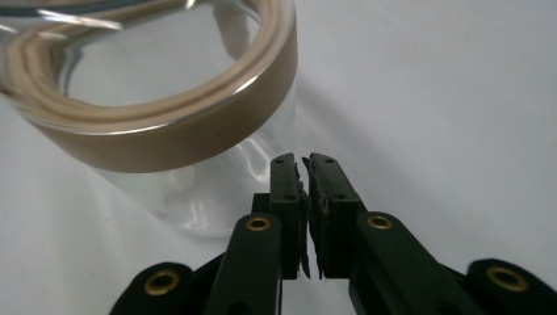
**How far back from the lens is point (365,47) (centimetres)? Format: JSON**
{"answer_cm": 20.1}

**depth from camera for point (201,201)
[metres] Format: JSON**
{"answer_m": 0.142}

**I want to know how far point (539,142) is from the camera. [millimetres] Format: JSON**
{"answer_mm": 157}

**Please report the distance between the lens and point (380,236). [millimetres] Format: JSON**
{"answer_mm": 63}

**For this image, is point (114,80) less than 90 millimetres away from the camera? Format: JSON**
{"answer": false}

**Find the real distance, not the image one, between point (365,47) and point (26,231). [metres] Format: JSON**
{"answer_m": 0.230}

